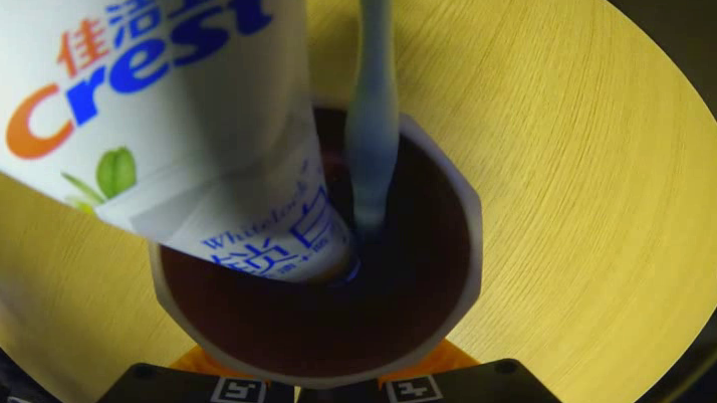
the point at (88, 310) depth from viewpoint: 0.160 metres
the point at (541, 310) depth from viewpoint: 0.180 metres
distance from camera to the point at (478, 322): 0.178 metres
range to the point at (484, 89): 0.180 metres
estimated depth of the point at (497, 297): 0.178 metres
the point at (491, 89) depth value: 0.180 metres
